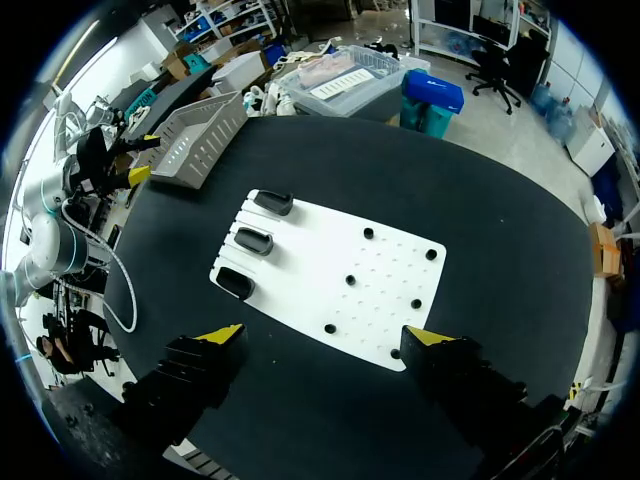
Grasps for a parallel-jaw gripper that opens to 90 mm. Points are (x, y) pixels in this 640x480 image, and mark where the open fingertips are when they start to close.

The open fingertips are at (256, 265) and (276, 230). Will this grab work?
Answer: Yes

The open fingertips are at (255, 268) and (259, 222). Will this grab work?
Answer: Yes

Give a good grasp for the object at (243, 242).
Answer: [[252, 261], [267, 229]]

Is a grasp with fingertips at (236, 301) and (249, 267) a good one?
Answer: Yes

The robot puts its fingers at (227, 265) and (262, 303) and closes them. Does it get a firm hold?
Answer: Yes

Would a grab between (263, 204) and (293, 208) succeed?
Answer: No

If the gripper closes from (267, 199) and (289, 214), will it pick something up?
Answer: No

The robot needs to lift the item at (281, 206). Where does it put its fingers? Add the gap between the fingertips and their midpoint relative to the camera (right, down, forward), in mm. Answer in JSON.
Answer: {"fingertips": [[270, 221], [285, 192]], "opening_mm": 48, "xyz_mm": [-65, -62, 287]}

